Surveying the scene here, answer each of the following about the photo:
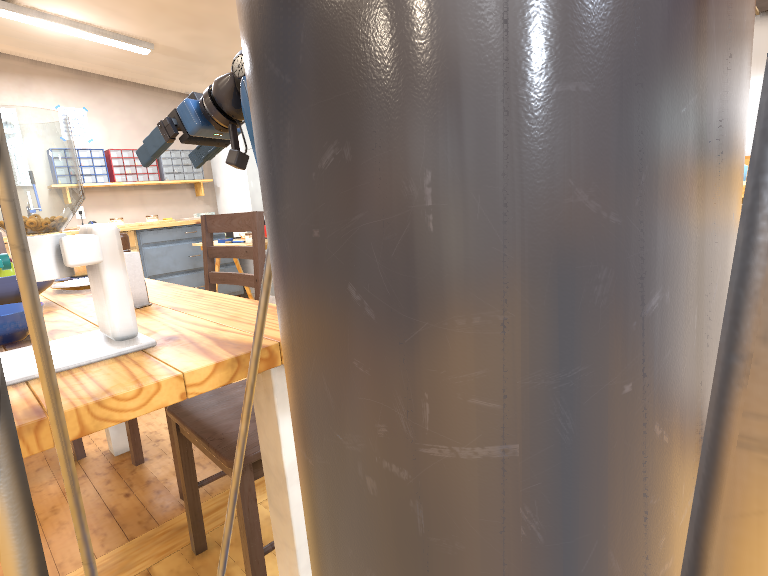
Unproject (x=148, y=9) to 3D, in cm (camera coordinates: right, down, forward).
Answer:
(-152.8, -180.7, 294.4)

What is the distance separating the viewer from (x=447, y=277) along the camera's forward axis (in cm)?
8.0

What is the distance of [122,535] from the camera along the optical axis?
1412mm

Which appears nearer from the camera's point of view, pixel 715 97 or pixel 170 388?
pixel 715 97

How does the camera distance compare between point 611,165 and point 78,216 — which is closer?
point 611,165

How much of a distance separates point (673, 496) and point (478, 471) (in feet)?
0.175

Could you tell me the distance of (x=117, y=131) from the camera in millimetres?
4269

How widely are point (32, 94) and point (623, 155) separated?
5.044 meters

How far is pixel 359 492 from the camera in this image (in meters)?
0.108

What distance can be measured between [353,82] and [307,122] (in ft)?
0.050

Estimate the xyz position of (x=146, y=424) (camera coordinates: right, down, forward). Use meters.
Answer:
(-1.127, 0.648, 2.153)

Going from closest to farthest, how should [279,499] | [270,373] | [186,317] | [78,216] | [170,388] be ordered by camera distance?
[170,388] < [270,373] < [279,499] < [186,317] < [78,216]

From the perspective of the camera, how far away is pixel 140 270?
104.0 cm

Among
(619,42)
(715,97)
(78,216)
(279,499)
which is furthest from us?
(78,216)

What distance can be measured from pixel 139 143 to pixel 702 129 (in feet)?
16.879

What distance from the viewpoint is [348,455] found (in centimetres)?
10.8

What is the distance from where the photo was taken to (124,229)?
3.771m

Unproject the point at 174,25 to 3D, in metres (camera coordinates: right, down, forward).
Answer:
(-1.461, -1.831, 3.165)

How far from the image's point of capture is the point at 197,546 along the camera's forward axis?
4.270ft

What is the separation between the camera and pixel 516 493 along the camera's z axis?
0.085 m

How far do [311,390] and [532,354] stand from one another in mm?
58

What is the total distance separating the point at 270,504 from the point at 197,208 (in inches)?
178.92

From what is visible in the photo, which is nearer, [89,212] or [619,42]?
[619,42]
